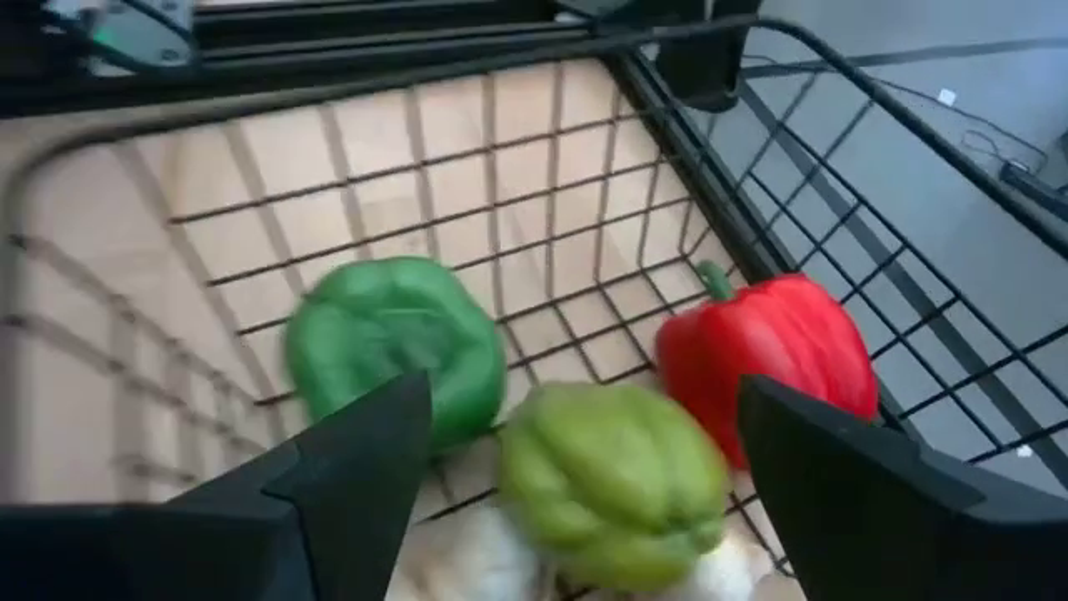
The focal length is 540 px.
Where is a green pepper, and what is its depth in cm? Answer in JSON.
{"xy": [387, 323], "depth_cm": 17.8}
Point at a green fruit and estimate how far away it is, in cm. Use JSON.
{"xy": [613, 468], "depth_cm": 15.4}
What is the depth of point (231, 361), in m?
0.24
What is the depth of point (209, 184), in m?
0.30
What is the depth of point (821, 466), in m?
0.08
